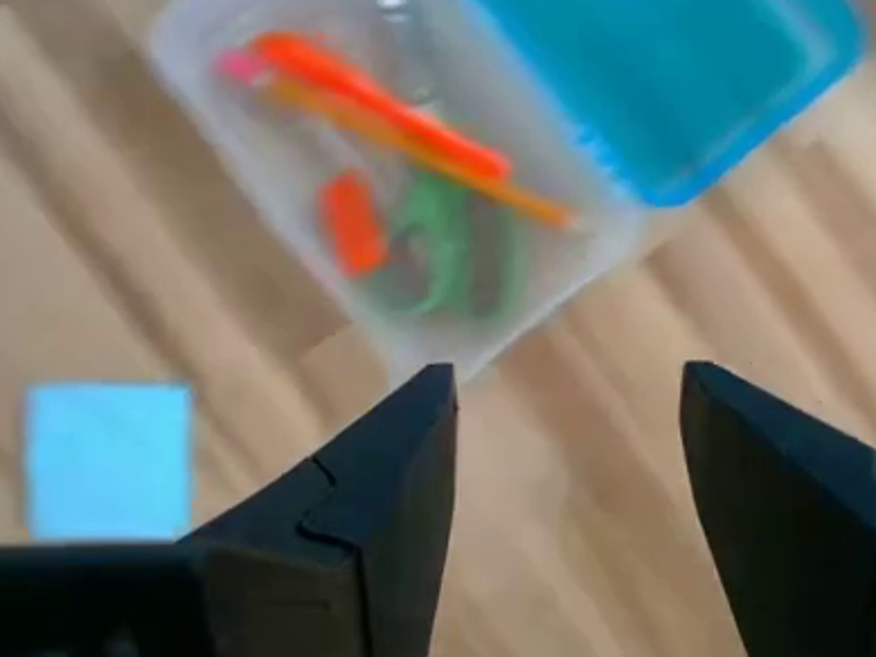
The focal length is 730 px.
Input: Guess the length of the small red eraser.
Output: 2.0 inches
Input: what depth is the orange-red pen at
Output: 13.8 inches
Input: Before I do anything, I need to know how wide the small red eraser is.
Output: 1.1 inches
